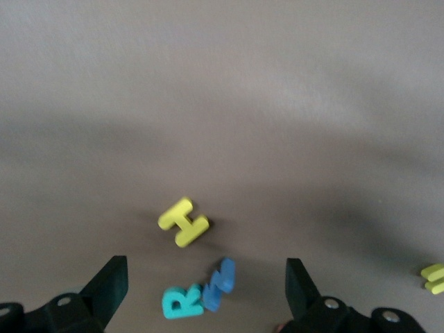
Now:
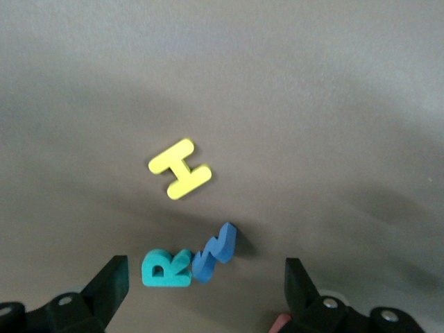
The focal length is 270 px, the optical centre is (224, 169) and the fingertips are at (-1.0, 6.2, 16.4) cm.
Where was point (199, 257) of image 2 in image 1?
[207, 289]
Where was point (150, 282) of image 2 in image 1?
[170, 314]
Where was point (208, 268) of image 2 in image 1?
[216, 298]
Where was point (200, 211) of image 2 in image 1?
[204, 253]
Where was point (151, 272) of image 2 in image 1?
[170, 306]
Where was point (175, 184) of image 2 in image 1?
[180, 234]
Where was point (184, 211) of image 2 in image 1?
[192, 256]
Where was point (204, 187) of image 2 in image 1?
[204, 234]
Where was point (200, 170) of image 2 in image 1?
[199, 220]
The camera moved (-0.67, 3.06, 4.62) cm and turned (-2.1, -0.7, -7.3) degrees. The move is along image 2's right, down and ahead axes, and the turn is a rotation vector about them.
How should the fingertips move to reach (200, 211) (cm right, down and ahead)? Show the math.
Match in image 1: (204, 253)
Lens distortion: small
With the camera's turn undone = (204, 253) rotated by (2.1, 0.7, 7.3) degrees = (198, 239)
Parallax in y = 239 - 211 = 28 px
Pixels from centre = 239 - 169 = 70 px
Depth = (focal length * move down - pixels from centre * move ahead) / parallax = (270 * 3.06 - 70 * 4.62) / 28 = (826.2 - 323.4) / 28 = 502.8 / 28 = 18.0 cm
Right of the camera = (x - centre x) * depth / focal length = (200 - 224) * 18.0 / 270 = -1.6 cm
Down from the camera = (y - centre y) * depth / focal length = (211 - 169) * 18.0 / 270 = 2.8 cm
Offset = (right, down, depth) - fingertips = (-1.6, 2.8, 18.0) - (-1.0, 6.2, 16.4) = (-0.6, -3.4, 1.6) cm
Between the fingers? no
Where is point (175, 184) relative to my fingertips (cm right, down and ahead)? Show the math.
Match in image 1: (180, 234)
Lens distortion: small
With the camera's turn undone = (180, 234) rotated by (2.1, 0.7, 7.3) degrees = (177, 218)
Parallax in y = 218 - 184 = 34 px
Pixels from centre = 218 - 169 = 49 px
Depth = (focal length * move down - pixels from centre * move ahead) / parallax = (270 * 3.06 - 49 * 4.62) / 34 = (826.2 - 226.38) / 34 = 599.82 / 34 = 17.6 cm
Right of the camera = (x - centre x) * depth / focal length = (175 - 224) * 17.6 / 270 = -3.2 cm
Down from the camera = (y - centre y) * depth / focal length = (184 - 169) * 17.6 / 270 = 1.0 cm
Offset = (right, down, depth) - fingertips = (-3.2, 1.0, 17.6) - (-1.0, 6.2, 16.4) = (-2.2, -5.2, 1.2) cm
Between the fingers? no
